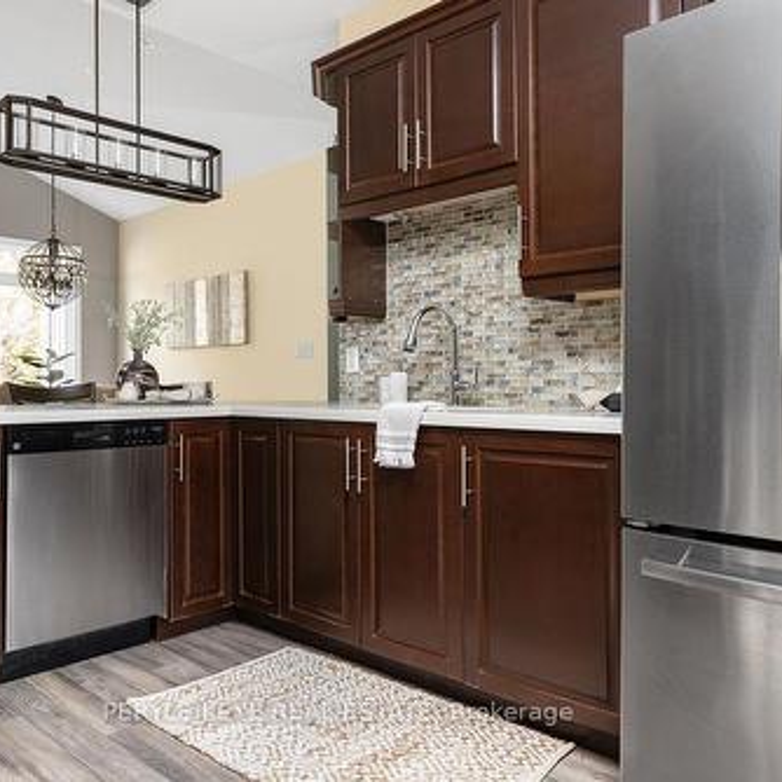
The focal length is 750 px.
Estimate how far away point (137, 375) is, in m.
3.336
